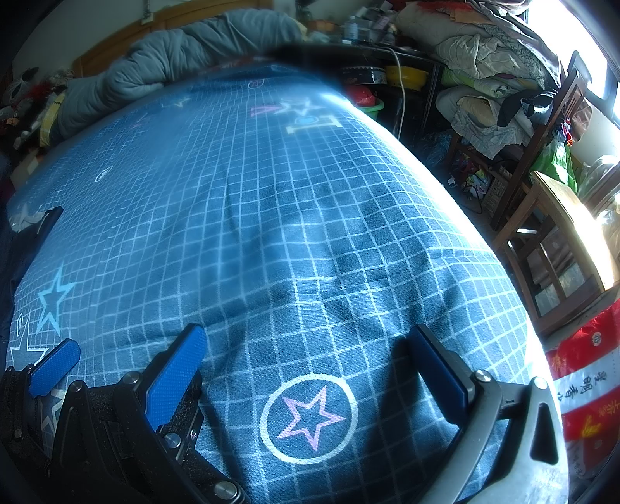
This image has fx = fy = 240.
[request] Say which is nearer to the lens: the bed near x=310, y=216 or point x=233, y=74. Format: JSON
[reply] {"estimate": "bed near x=310, y=216"}
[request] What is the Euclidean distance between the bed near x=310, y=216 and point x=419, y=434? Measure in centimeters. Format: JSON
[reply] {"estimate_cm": 14.2}
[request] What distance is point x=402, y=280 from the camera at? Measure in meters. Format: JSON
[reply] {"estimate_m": 0.124}
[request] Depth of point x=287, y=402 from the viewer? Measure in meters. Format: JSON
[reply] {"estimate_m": 0.091}
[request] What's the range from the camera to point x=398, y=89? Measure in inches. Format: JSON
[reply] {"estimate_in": 33.8}
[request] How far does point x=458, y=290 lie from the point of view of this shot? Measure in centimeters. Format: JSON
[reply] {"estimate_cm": 11.5}
